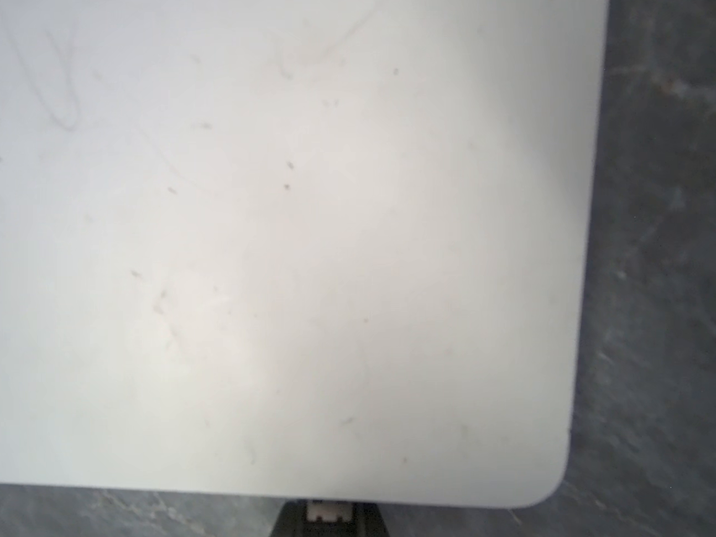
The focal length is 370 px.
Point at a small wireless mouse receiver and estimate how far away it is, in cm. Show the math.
Location: (329, 511)
Endpoints: (306, 511), (352, 512)
Span in pixels = sqrt((352 - 306)**2 + (512 - 511)**2) = 46 px
Actual span ~ 1.1 cm
Distance = focal length * actual span / span in pixels = 370 * 1.1 / 46 = 8.8 cm
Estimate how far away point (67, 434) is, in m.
0.089
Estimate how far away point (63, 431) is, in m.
0.089
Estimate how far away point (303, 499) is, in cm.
9.4
